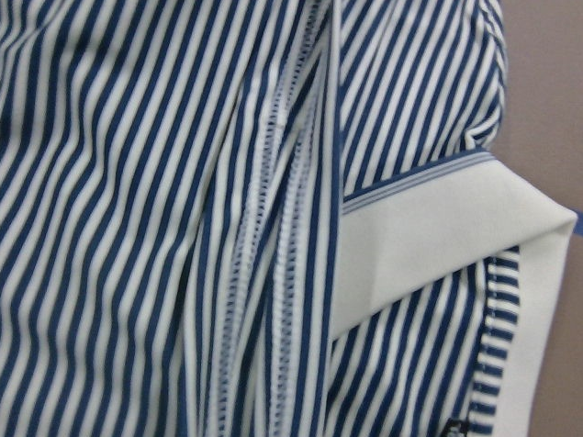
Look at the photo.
**Question:** What depth does the camera see point <367, 410> at? Reply in plain English.
**Answer:** The camera is 0.149m from point <367, 410>.

**Question:** How far does point <224, 294> lie from the point of view of this shot? Reply in plain English.
**Answer:** I'd say 0.141m.

**Question:** Find the real distance, not the image one, between point <367, 410> and point <173, 299>. Reply in plain English.
**Answer:** The distance is about 0.077m.

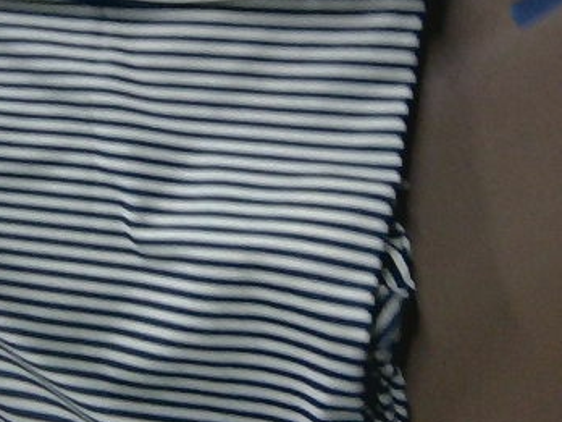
**Question:** What depth does the camera see point <120, 162> at? Reply in plain English.
**Answer:** The camera is 0.292m from point <120, 162>.

**Question:** How far does point <473, 280> lie from the point of view of this shot? Reply in plain English.
**Answer:** I'd say 0.284m.

**Question:** Find the real distance, not the image one, between point <473, 280> and point <297, 232>. Reply in plain English.
**Answer:** The distance is about 0.065m.

